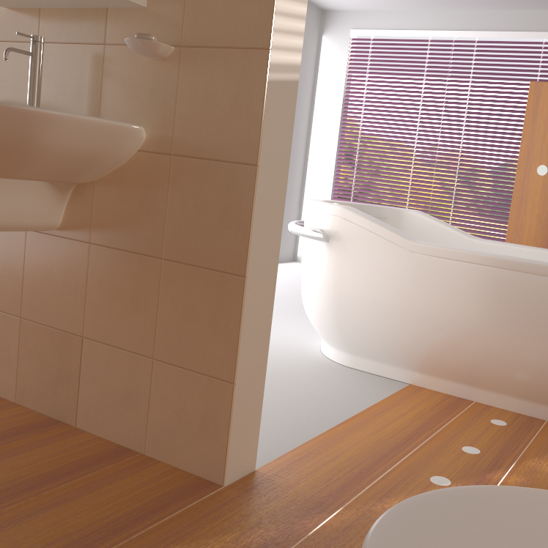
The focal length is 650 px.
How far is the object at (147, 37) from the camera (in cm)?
160.5
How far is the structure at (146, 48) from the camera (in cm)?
160.7
